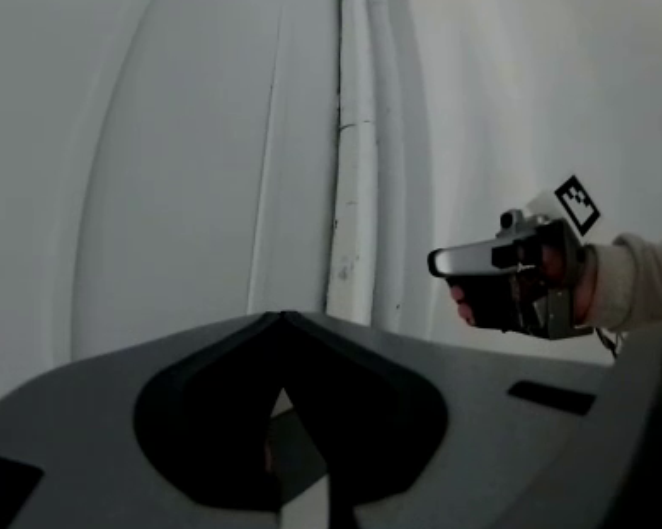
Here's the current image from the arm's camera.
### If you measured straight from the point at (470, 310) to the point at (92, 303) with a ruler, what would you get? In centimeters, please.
I'd say 44.3 centimeters.

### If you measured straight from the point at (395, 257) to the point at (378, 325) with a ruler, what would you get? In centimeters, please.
I'd say 20.1 centimeters.

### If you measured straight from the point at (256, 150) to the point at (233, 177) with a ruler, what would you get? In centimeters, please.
I'd say 7.5 centimeters.

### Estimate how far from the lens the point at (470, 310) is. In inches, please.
I'd say 11.4 inches.

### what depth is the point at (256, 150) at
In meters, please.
Close to 0.420 meters.

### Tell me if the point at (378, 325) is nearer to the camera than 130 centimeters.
yes

